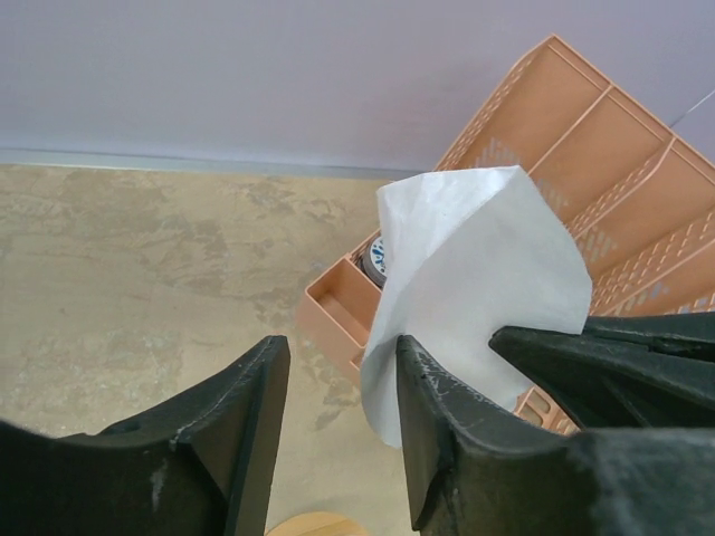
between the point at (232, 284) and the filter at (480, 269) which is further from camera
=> the point at (232, 284)
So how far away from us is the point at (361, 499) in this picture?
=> 44.8 cm
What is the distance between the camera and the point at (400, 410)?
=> 14.7 cm
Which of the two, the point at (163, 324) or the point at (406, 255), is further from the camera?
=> the point at (163, 324)
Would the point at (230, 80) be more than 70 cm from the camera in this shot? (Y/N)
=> N
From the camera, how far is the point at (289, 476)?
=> 43.8 cm
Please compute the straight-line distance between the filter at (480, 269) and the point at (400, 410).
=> 5.4 cm
